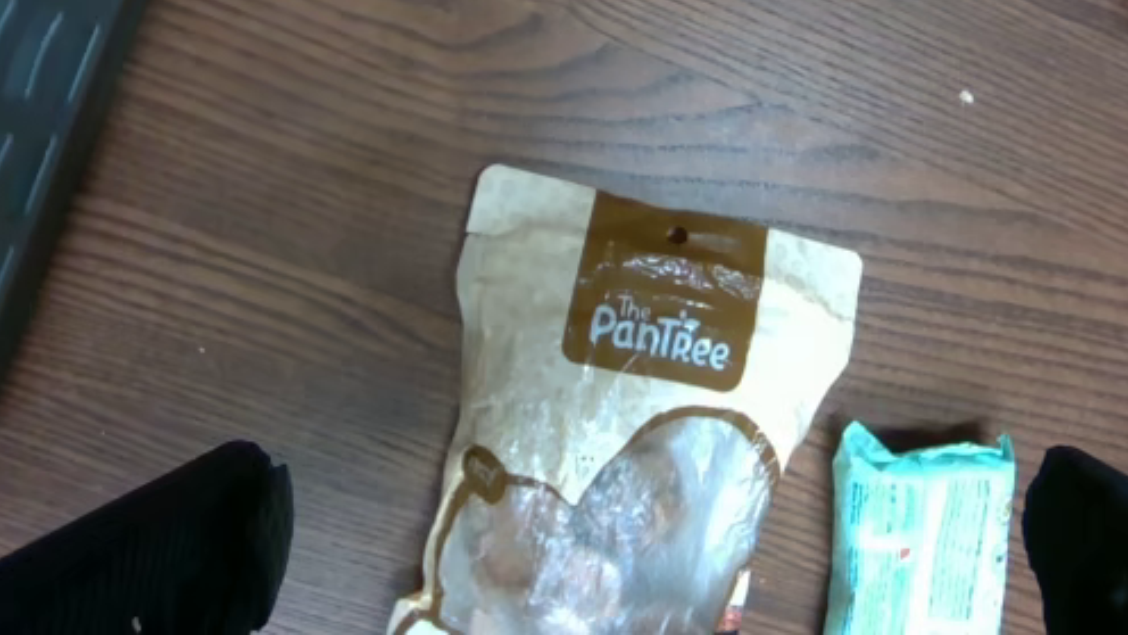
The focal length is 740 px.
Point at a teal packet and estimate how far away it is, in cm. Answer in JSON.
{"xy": [922, 501], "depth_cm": 28.8}
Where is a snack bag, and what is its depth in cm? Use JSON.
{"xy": [660, 319], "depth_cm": 27.0}
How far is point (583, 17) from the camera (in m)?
0.29
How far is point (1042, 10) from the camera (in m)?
0.31
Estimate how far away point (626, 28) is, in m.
0.29
